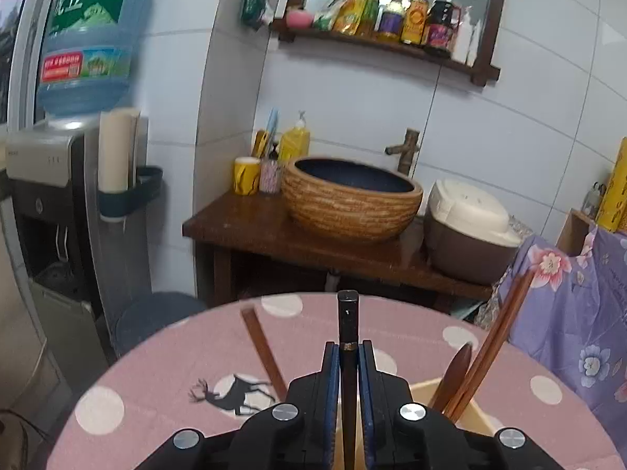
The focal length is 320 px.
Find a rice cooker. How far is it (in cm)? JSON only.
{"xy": [474, 231], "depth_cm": 65.0}
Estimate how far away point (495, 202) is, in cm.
73.5
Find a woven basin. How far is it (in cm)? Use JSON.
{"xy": [350, 203], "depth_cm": 70.3}
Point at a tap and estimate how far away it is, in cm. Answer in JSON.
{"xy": [408, 148], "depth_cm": 95.1}
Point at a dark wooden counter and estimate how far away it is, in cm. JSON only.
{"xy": [264, 231], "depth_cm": 76.0}
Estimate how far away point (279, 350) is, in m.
0.434
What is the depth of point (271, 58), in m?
0.905
